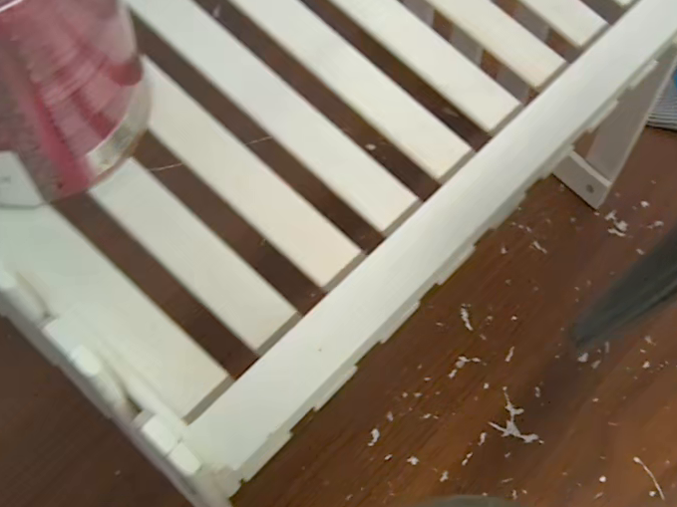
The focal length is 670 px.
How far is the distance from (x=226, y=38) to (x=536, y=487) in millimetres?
242

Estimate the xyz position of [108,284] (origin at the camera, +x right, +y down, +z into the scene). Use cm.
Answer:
(-7.4, 1.2, 24.0)

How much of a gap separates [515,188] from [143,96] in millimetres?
134

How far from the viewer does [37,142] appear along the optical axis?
0.777ft

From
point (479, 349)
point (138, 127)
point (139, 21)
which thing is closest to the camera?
point (138, 127)

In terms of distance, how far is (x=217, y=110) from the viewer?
0.980 ft

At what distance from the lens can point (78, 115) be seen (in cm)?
23.9

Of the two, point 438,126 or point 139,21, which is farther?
point 139,21

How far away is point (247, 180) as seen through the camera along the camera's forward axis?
26.2cm

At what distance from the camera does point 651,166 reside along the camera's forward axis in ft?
1.43

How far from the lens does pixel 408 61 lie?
297 mm

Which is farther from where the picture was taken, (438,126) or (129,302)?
(438,126)

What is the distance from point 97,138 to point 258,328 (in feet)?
0.26

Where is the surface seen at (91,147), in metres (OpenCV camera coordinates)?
(-0.078, -0.029, 0.249)

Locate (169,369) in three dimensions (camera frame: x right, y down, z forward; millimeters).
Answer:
(-52, 36, 224)

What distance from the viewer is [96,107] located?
0.795 ft

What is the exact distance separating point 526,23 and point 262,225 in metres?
0.16

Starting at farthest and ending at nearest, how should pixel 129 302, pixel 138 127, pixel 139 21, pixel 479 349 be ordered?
pixel 479 349, pixel 139 21, pixel 138 127, pixel 129 302

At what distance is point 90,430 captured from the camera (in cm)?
35.2

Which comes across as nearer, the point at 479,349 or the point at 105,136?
the point at 105,136

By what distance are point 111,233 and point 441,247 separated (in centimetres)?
11.9

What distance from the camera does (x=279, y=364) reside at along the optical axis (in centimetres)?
21.5

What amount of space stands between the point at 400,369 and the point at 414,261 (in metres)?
0.14
